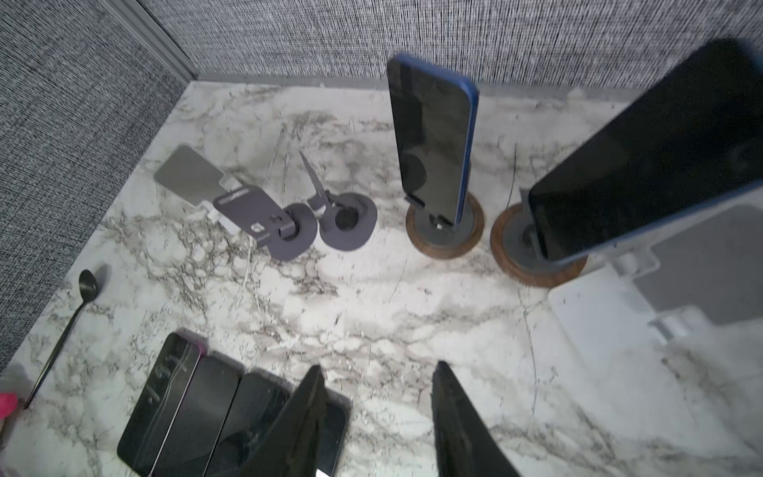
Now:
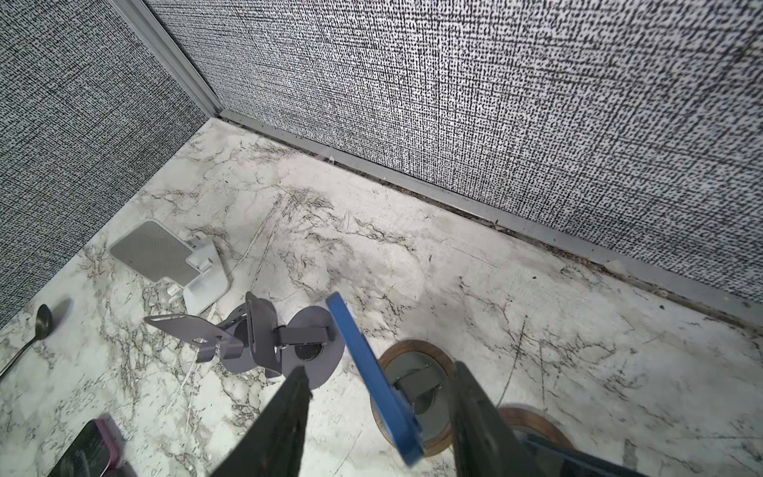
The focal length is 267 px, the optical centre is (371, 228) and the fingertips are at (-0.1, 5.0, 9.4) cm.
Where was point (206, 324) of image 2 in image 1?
[265, 200]
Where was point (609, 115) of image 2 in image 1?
out of view
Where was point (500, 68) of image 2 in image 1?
out of view
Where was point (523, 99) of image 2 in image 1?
out of view
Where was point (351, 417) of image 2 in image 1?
[396, 253]
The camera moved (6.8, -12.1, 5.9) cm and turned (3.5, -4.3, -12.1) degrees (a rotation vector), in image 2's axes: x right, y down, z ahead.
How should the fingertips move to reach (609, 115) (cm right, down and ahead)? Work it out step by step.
Same point in image 1: out of view, so can't triangulate
Depth by eye ≈ 21.6 cm
Right of the camera ≈ 19.3 cm
Down from the camera ≈ -8.5 cm
Offset = (right, down, depth) − fingertips = (19.3, -8.5, 21.6) − (-0.1, 5.0, 9.4) = (19.4, -13.5, 12.2) cm
Would the fingertips close on that exact spot? no
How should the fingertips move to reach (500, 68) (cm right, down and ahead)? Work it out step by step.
Same point in image 1: out of view, so can't triangulate
Depth by eye ≈ 23.6 cm
Right of the camera ≈ 11.5 cm
Down from the camera ≈ -13.3 cm
Offset = (right, down, depth) − fingertips = (11.5, -13.3, 23.6) − (-0.1, 5.0, 9.4) = (11.6, -18.3, 14.2) cm
Would the fingertips close on that exact spot? no
